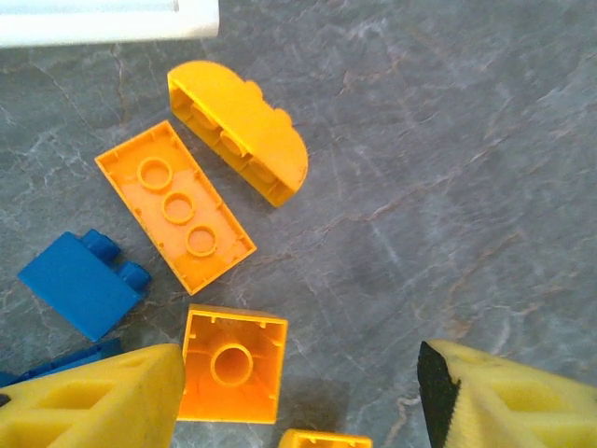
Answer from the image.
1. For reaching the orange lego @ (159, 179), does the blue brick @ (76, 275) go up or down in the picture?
up
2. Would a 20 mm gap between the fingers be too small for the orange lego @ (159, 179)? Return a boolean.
true
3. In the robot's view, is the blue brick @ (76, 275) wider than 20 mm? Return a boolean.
true
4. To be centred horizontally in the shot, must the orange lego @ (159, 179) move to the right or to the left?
right
